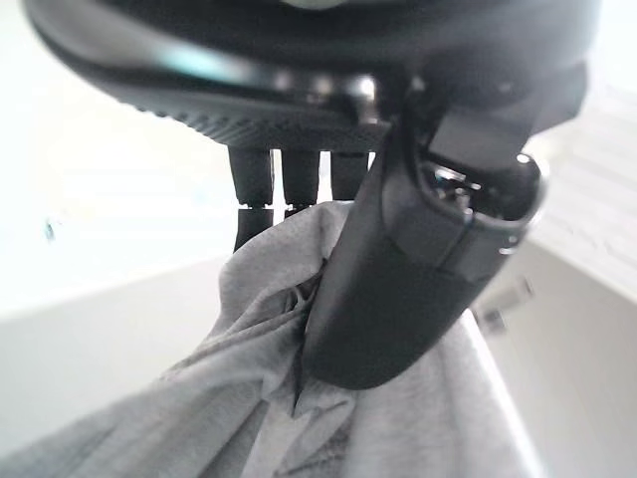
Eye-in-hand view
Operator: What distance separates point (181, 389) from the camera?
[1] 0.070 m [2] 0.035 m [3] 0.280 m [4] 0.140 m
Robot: 1
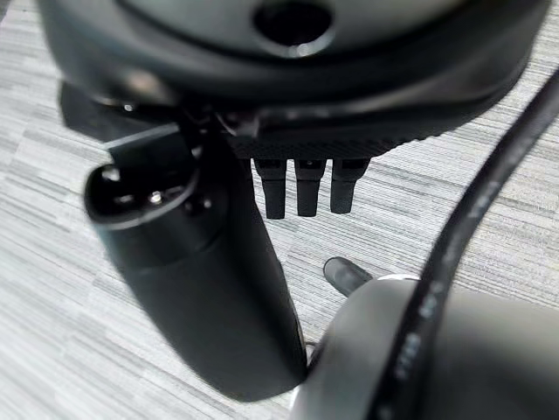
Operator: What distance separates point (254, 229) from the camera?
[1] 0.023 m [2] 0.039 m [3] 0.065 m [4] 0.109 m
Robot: 3
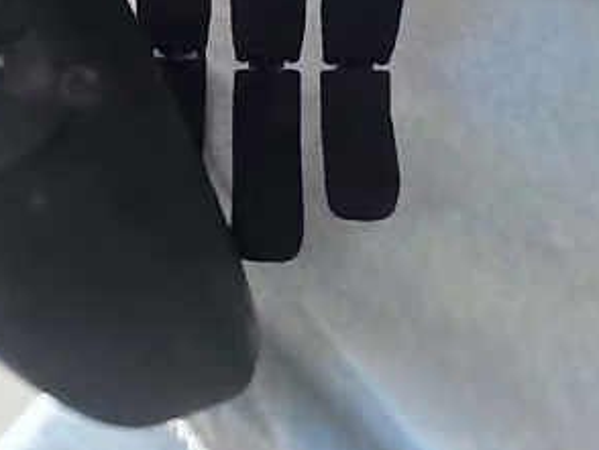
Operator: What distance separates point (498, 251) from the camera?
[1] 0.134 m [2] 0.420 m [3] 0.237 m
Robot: 1
